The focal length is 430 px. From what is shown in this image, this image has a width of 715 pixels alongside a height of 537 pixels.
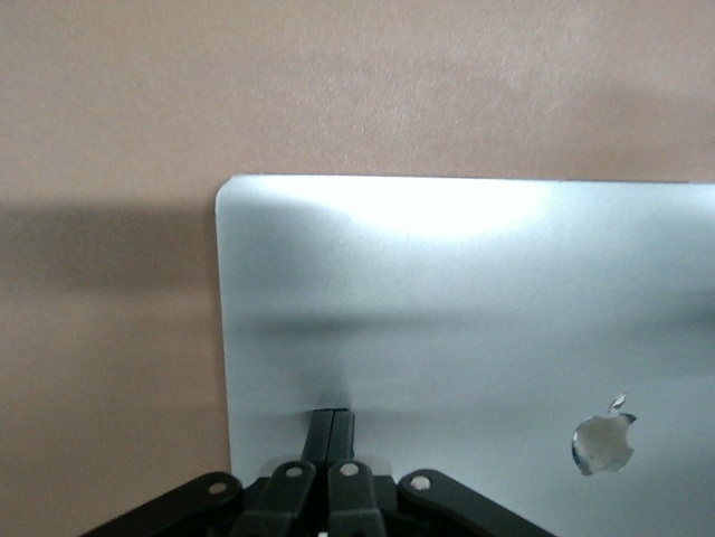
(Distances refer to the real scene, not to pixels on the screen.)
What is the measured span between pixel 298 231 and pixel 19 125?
0.295ft

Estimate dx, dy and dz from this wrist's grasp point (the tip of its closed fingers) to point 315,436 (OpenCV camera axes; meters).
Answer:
(-0.004, -0.010, -0.025)

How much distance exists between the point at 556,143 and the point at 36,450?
0.220 m

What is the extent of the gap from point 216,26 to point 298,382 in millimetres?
121

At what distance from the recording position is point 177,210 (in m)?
0.144

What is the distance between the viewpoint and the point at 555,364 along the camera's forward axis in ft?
0.578

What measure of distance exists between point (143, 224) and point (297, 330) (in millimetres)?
63

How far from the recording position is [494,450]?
181 mm

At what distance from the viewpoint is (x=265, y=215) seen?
0.142 meters

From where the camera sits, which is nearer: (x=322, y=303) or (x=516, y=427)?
(x=322, y=303)

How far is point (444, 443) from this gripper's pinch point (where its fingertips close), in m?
0.046

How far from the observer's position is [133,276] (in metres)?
0.146

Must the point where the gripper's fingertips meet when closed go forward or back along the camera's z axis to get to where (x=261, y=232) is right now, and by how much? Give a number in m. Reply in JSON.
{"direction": "back", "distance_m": 0.021}

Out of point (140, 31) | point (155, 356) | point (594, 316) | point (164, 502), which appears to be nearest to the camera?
point (164, 502)

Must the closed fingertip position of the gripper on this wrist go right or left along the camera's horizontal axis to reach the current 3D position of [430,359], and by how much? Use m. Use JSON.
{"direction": "right", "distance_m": 0.037}

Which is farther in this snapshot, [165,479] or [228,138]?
[165,479]

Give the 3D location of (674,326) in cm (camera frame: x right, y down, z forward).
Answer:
(13.3, 2.2, 18.2)

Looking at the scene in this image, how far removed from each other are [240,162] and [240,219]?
0.065 feet

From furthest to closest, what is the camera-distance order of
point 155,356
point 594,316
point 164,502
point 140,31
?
point 594,316
point 155,356
point 140,31
point 164,502

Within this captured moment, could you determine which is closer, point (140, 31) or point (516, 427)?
point (140, 31)

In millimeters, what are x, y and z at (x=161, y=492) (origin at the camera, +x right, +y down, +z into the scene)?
(-77, 84, 165)

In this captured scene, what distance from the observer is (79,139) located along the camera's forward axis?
0.134 meters

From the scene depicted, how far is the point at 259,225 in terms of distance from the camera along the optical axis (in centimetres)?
14.2

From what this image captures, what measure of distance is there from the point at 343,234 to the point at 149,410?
96 millimetres

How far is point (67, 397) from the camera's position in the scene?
0.497ft

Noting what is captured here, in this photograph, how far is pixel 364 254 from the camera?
0.152 meters

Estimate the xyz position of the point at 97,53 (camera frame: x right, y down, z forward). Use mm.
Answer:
(-80, -67, 130)
